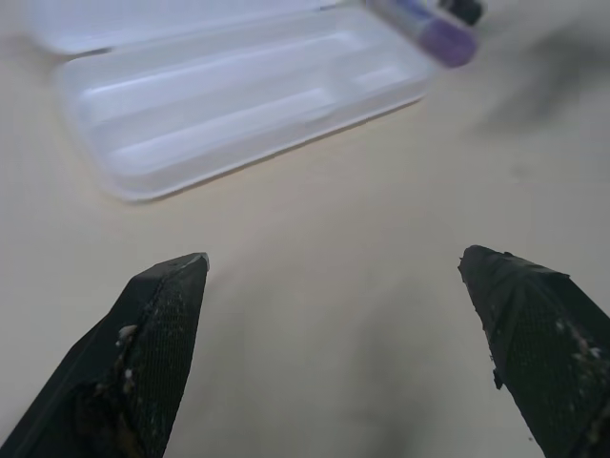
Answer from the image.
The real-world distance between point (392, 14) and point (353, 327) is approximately 26.7 cm.
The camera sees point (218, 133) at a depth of 19.7 cm.
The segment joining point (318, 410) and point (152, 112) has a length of 16.9 cm.
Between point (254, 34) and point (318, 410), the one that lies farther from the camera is point (254, 34).
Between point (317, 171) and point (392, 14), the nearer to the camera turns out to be point (317, 171).
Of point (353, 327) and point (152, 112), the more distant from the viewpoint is point (152, 112).
